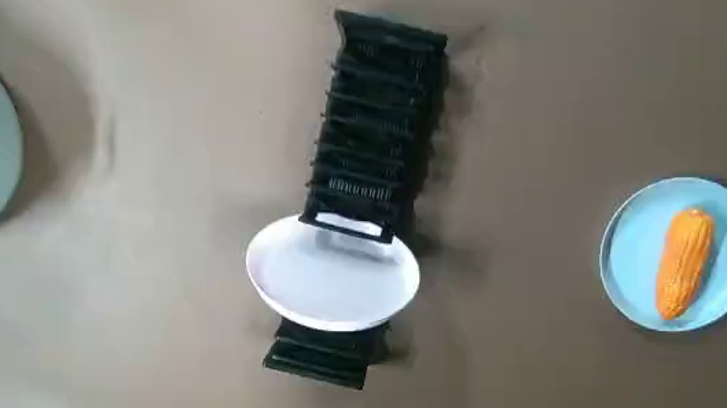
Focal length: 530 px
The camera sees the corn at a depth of 60 cm.
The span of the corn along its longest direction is 13 cm.
